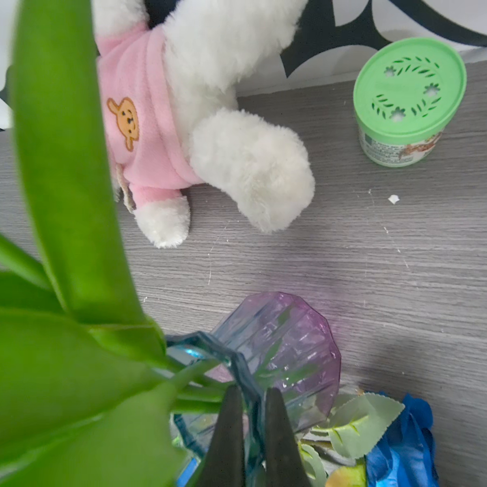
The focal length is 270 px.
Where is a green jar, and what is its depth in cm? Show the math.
Location: (409, 88)
Edges: (360, 72), (446, 125)
Apparent size = sqrt((446 - 360)^2 + (125 - 72)^2) = 101 px
Actual size: about 6.7 cm
Depth = focal length * actual size / apparent size = 270 * 6.7 / 101 = 17.9 cm
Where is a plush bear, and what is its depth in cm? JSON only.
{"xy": [182, 137], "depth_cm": 21.8}
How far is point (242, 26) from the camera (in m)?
0.17
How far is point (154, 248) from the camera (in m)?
0.31
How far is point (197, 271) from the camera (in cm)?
28.2
